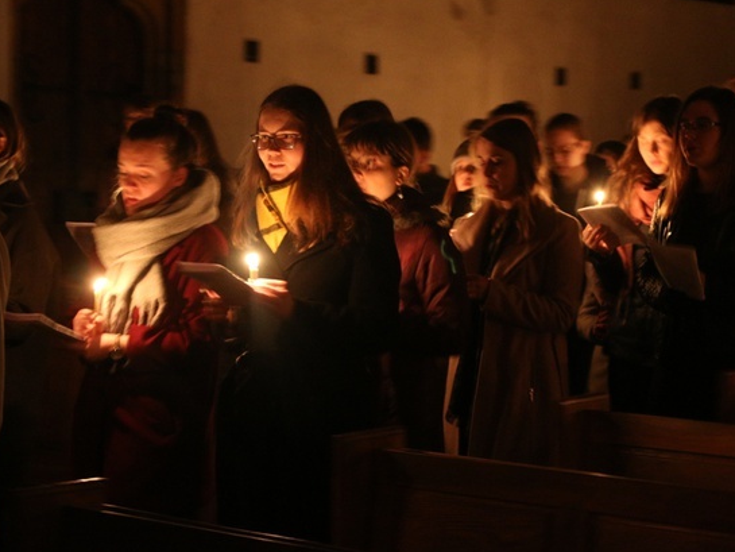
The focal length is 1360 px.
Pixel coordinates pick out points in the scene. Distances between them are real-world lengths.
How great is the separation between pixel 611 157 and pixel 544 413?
364 centimetres

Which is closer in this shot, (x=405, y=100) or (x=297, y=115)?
(x=297, y=115)

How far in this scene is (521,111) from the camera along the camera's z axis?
7.07 metres

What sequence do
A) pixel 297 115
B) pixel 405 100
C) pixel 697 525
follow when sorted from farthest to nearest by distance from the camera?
pixel 405 100 → pixel 297 115 → pixel 697 525

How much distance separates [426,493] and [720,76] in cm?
1074

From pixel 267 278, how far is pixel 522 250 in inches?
62.2

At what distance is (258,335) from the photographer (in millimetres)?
3610

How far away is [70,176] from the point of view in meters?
9.05

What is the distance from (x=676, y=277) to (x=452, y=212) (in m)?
2.66

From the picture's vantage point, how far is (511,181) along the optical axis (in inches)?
198

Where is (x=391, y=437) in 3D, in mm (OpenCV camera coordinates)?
(56, 375, 3172)

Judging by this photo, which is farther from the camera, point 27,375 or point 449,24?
point 449,24

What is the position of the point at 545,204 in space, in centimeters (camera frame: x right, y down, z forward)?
(66, -27, 508)

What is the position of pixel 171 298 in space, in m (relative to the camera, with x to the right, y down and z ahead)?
(-0.60, 0.07, 4.16)

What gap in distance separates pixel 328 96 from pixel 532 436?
5.52 meters

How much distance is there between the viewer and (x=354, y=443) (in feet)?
10.1

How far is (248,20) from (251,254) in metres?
6.30

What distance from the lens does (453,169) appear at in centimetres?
704

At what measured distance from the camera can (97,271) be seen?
434 cm

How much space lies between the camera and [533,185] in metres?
5.07

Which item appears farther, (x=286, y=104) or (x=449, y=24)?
(x=449, y=24)

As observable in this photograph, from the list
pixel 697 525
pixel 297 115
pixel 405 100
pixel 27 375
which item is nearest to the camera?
pixel 697 525

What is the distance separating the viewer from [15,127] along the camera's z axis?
484 cm
